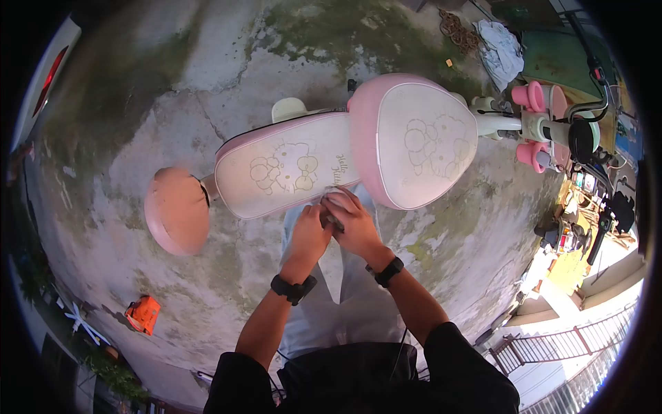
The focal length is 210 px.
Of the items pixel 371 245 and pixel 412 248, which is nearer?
pixel 371 245

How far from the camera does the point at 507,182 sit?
139.4 centimetres

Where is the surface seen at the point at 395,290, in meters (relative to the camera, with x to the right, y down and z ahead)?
(0.123, 0.147, 0.351)

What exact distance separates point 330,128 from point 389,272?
29.8cm

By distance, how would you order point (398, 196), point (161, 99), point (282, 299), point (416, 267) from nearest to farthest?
point (282, 299) → point (398, 196) → point (161, 99) → point (416, 267)

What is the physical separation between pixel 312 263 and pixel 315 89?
801mm

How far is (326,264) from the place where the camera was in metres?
1.31

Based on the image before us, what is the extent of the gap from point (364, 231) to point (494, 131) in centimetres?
92.6

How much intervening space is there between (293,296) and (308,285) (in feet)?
0.14

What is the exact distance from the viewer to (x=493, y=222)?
158.6 cm

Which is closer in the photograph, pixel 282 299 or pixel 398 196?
pixel 282 299

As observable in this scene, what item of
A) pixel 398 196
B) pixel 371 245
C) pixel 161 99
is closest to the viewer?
pixel 398 196

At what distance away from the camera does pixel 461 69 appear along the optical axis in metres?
0.86

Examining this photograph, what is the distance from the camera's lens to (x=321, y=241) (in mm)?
380

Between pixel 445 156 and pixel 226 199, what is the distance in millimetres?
440

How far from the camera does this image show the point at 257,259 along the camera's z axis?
1.21 meters

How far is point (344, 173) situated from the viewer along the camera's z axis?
44.0 cm

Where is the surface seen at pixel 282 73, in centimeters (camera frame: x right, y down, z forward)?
(-19.9, -59.6, 77.8)

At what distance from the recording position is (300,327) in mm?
473

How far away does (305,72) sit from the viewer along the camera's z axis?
0.79 metres

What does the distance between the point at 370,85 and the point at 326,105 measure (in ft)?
2.17

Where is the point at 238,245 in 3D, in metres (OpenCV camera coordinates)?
(-0.512, 0.206, 1.136)

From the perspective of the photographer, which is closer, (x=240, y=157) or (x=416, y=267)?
(x=240, y=157)
